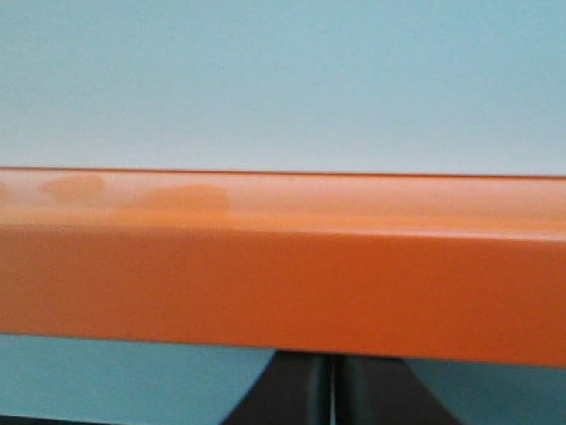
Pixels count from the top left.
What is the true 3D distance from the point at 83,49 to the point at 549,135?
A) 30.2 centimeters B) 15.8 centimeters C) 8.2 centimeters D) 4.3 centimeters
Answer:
C) 8.2 centimeters
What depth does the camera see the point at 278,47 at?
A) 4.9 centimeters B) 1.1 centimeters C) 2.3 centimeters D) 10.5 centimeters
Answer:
D) 10.5 centimeters
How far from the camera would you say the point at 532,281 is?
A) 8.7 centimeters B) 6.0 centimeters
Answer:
A) 8.7 centimeters
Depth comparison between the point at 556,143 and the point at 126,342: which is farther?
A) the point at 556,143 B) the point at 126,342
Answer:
B) the point at 126,342
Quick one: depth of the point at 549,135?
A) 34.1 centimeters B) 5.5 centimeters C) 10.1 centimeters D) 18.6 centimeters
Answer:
C) 10.1 centimeters
